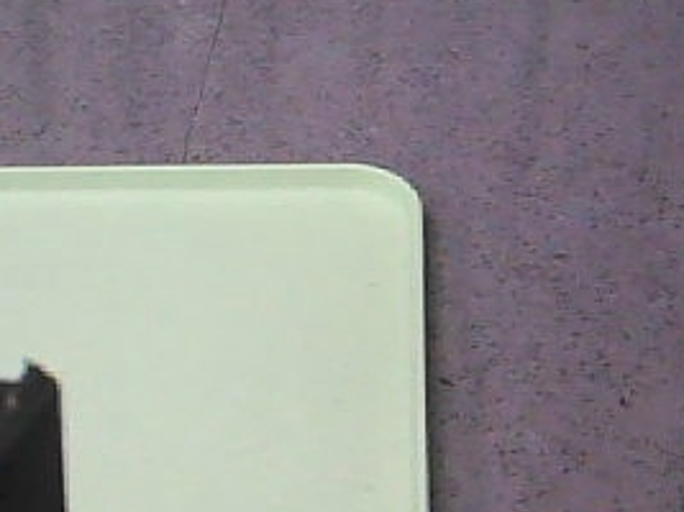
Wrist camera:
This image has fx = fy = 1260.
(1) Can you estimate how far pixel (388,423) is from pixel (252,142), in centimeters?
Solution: 19.9 cm.
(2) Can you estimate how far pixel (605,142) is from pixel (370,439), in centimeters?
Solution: 21.9 cm.
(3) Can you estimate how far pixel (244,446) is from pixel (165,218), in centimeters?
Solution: 13.8 cm.
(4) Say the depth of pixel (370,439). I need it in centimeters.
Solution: 46.1 cm.
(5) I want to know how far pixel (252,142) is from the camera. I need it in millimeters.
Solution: 616 mm.
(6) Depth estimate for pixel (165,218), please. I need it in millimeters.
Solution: 560 mm.
